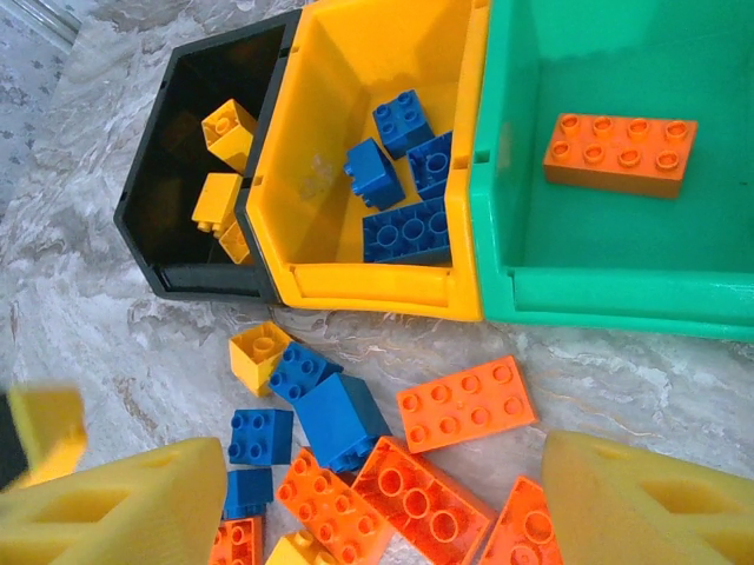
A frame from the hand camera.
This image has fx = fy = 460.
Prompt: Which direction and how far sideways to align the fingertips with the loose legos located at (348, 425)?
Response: left by 0.016 meters

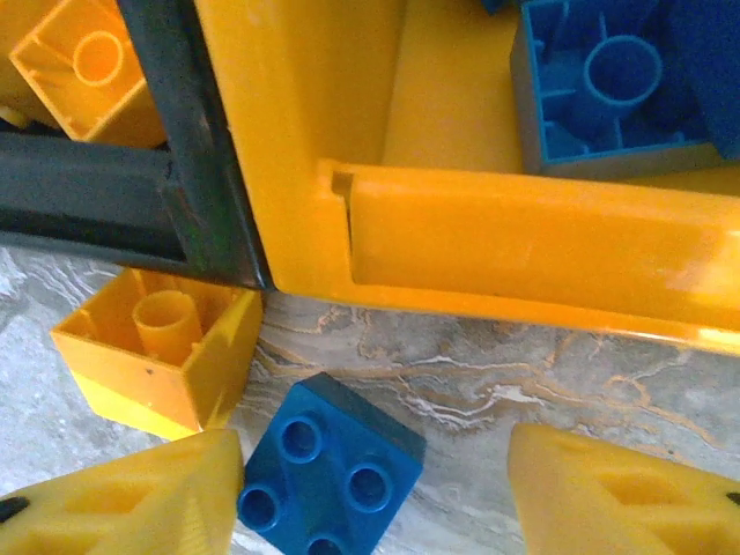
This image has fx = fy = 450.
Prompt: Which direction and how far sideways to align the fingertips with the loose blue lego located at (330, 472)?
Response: left by 0.009 meters

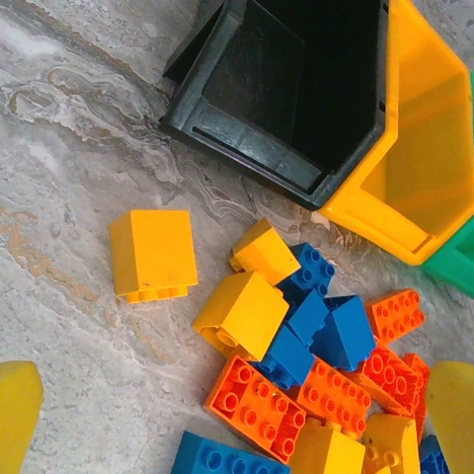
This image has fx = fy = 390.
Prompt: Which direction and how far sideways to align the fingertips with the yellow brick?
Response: left by 0.038 meters

